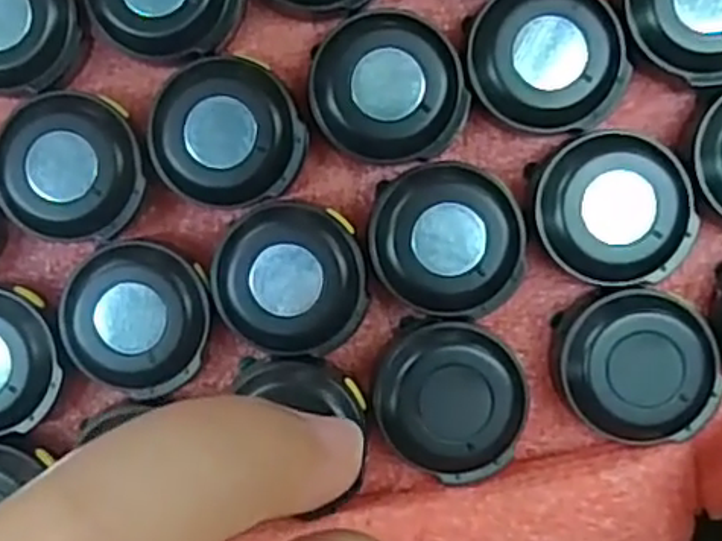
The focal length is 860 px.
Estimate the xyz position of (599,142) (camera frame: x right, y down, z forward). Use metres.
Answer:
(0.045, -0.025, 0.168)

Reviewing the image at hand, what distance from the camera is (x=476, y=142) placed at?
0.177 metres

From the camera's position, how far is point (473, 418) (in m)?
0.169

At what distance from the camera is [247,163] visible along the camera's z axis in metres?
0.164

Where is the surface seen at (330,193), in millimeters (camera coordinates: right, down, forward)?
(-6, -16, 175)

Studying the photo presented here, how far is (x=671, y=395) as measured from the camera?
0.556ft

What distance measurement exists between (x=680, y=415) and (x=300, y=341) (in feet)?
0.242

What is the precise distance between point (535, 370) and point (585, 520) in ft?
0.098

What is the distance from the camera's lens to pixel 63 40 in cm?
16.2

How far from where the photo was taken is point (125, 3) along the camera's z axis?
16.1cm

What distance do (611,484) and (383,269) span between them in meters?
0.058

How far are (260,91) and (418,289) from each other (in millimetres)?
49

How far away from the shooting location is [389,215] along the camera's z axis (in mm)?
167

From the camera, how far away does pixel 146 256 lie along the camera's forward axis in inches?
6.81

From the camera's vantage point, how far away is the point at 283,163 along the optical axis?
165mm

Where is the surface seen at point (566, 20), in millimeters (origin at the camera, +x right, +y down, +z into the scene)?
(38, -47, 163)

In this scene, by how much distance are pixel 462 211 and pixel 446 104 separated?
0.021 meters

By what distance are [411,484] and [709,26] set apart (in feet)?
0.347
